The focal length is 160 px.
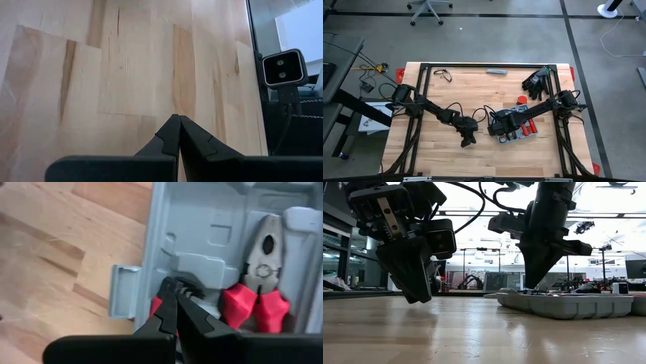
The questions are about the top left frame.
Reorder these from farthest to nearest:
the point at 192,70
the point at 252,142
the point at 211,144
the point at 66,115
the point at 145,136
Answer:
the point at 252,142 → the point at 192,70 → the point at 145,136 → the point at 66,115 → the point at 211,144

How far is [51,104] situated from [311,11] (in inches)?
142.25

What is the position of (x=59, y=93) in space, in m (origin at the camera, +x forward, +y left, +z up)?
(0.088, 0.056, -0.001)

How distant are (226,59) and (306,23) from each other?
11.024ft

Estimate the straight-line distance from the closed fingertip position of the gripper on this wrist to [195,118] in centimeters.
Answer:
4.4

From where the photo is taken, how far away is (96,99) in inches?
3.91

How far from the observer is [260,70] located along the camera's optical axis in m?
0.24

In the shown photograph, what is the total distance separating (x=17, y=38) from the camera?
81 millimetres

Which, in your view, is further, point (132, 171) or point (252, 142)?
point (252, 142)

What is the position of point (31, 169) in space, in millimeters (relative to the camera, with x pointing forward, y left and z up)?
(76, 61, -36)

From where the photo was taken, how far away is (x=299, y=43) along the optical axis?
2592 millimetres

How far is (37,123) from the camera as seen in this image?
0.262 ft

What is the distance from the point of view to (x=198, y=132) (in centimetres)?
7.7

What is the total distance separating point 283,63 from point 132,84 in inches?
8.50

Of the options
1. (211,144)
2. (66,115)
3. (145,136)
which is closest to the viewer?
(211,144)

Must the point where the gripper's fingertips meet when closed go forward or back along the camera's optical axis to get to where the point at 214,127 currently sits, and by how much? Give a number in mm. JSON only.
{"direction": "forward", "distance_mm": 53}

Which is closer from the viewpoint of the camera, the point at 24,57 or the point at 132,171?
the point at 132,171

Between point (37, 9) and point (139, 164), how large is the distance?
0.339 feet

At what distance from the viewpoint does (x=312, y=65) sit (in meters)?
2.47

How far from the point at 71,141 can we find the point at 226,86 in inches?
6.47

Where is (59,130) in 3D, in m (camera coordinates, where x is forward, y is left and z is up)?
(0.085, 0.054, -0.020)

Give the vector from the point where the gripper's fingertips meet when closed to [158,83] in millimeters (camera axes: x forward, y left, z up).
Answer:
(21, 14, 26)

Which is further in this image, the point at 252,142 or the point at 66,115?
the point at 252,142

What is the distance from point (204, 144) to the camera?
0.07m

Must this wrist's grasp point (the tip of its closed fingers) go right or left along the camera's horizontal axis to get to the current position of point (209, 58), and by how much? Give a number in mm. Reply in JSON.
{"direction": "right", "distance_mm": 42}

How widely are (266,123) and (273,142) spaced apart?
0.095 ft

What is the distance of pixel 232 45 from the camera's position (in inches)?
8.57
